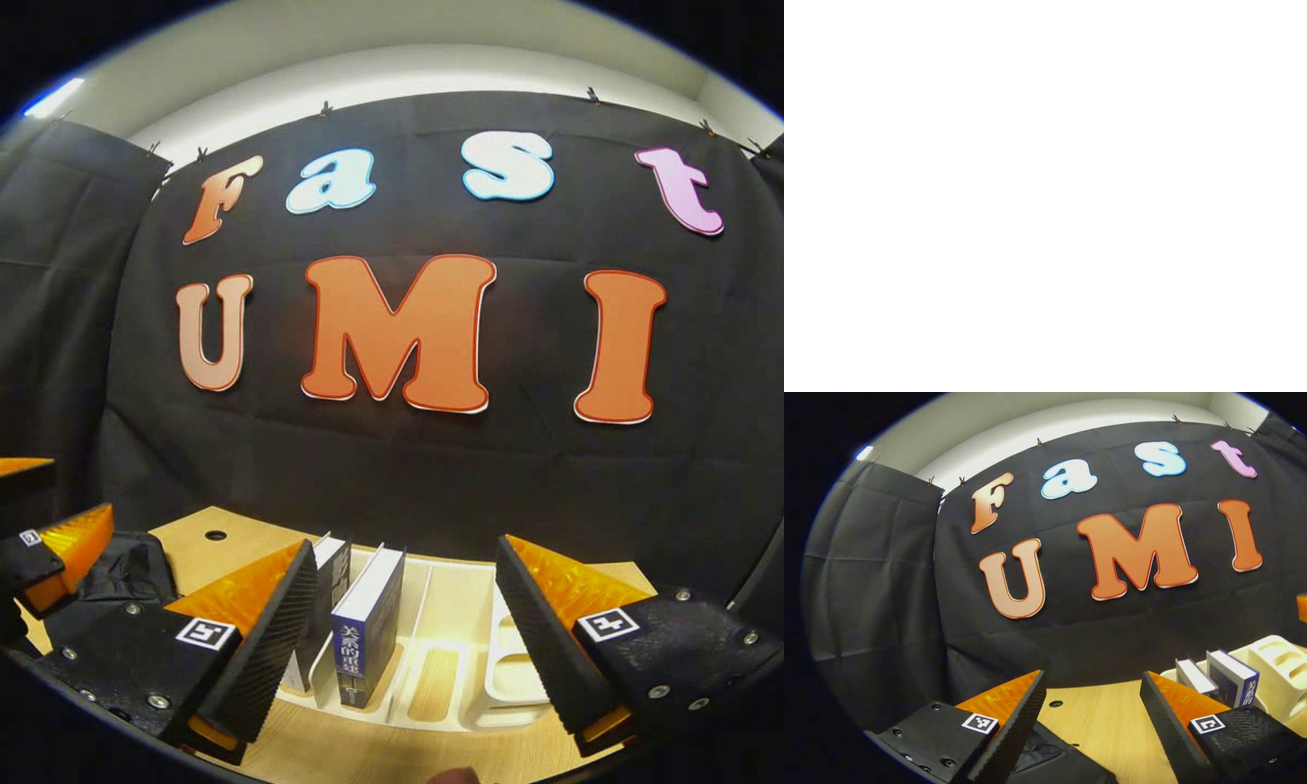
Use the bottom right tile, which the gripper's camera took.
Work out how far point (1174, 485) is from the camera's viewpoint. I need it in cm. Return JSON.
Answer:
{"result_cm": 51.8}
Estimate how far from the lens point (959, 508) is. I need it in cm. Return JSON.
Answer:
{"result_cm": 97.8}
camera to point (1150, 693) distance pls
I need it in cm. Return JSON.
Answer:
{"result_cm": 10.2}
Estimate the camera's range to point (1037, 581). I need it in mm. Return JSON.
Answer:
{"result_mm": 755}
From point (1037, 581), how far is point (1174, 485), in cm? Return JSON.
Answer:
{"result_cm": 68.7}
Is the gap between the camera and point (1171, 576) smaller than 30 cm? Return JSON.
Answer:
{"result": false}
